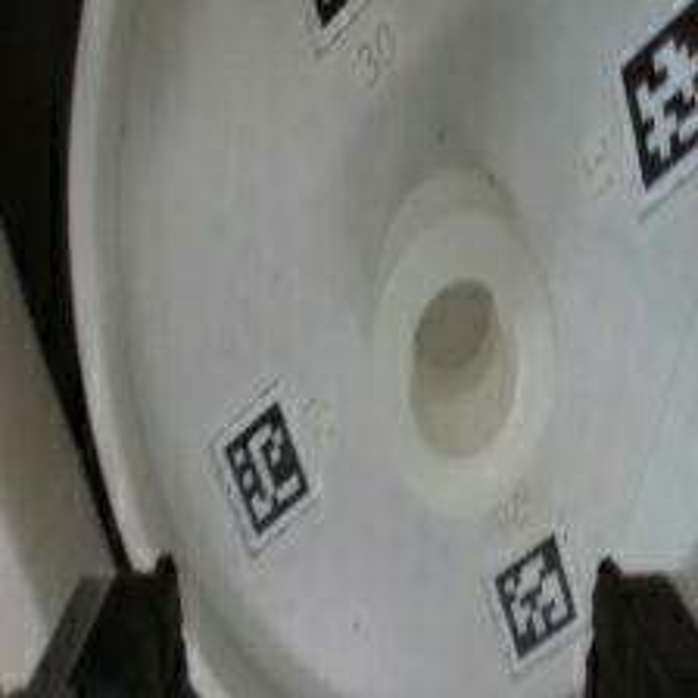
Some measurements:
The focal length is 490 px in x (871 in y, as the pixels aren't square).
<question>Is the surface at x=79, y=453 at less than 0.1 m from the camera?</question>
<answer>Nope.</answer>
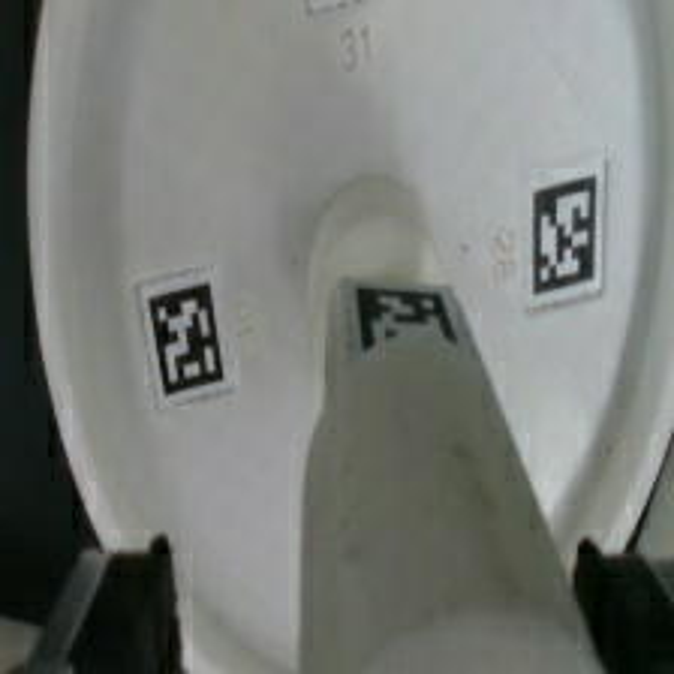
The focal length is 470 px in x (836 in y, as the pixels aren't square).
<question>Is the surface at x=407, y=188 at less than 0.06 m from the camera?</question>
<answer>Nope.</answer>
